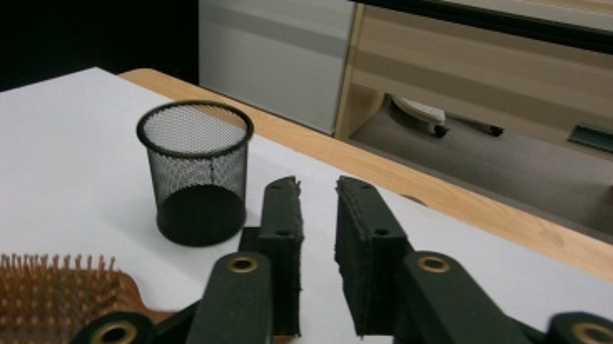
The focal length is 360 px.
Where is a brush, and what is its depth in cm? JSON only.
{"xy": [15, 301], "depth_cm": 22.7}
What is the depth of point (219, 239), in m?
0.32
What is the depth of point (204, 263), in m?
0.30
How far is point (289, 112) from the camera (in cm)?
172.5
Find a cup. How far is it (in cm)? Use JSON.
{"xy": [194, 132], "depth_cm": 32.4}
